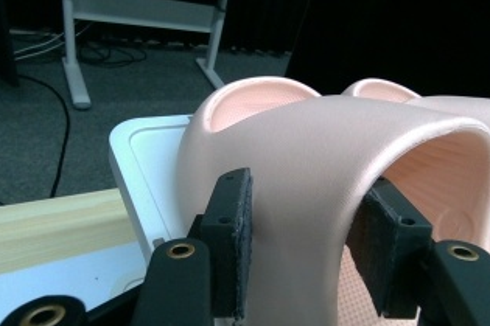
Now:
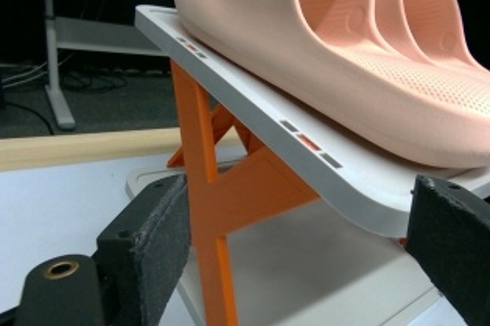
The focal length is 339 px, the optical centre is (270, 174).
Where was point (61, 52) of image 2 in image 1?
[78, 22]
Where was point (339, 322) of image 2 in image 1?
out of view
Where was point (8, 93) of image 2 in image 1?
[23, 65]
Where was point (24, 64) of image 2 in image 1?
[41, 31]
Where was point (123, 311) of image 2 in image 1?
on the gripper
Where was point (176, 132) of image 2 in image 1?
hidden
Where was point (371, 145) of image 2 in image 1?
out of view
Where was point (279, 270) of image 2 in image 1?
out of view
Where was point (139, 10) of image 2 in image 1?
[114, 144]
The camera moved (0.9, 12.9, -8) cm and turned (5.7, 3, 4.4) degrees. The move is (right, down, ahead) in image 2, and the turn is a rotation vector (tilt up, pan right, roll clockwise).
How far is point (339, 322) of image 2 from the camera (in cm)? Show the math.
Match in image 1: out of view, so can't triangulate
Estimated depth ≈ 27.0 cm
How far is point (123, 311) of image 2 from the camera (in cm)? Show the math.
Match in image 1: it moves with the camera, so can't triangulate
Estimated depth ≈ 6.9 cm
